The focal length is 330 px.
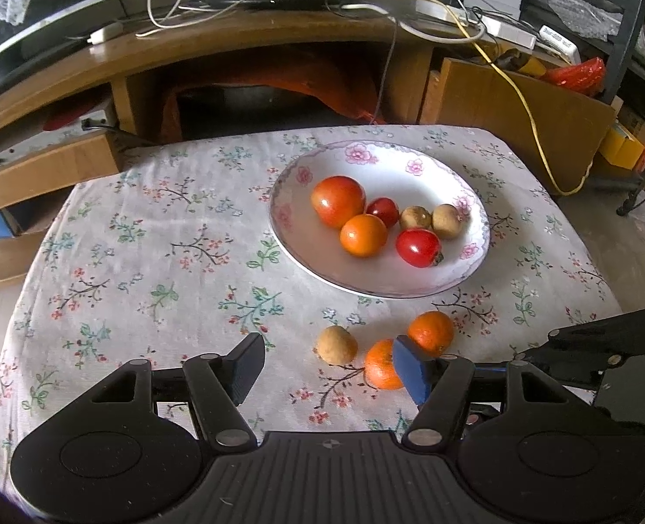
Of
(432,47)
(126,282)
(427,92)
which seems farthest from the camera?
(427,92)

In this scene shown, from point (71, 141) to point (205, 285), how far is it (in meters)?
0.27

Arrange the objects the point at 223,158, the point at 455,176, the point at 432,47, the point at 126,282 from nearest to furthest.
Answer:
the point at 126,282
the point at 455,176
the point at 223,158
the point at 432,47

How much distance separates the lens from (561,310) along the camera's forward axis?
0.23 m

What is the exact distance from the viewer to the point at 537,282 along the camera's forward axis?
9.88 inches

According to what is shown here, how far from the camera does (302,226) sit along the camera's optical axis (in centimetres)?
26.6

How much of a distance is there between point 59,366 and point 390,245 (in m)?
0.28

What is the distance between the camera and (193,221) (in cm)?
28.1

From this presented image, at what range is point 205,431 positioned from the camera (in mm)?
62

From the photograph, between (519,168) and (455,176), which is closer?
(455,176)

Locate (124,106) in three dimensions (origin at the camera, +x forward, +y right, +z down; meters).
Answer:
(0.312, -0.243, -0.191)

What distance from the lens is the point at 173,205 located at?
0.964 feet

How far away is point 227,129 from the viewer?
1.383 ft

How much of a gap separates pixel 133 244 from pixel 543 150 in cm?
61.8

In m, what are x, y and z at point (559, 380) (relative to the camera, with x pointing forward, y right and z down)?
(0.135, 0.130, 0.064)

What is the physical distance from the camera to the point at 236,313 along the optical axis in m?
0.23

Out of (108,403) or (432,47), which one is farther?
(432,47)

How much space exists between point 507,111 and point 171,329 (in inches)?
19.79

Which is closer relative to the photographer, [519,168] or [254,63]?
[519,168]

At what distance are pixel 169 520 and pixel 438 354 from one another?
0.19 m

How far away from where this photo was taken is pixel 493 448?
0.05 meters

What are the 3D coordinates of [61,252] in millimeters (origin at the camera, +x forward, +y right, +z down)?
(242, -255, -10)

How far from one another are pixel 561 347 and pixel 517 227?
18.0 cm
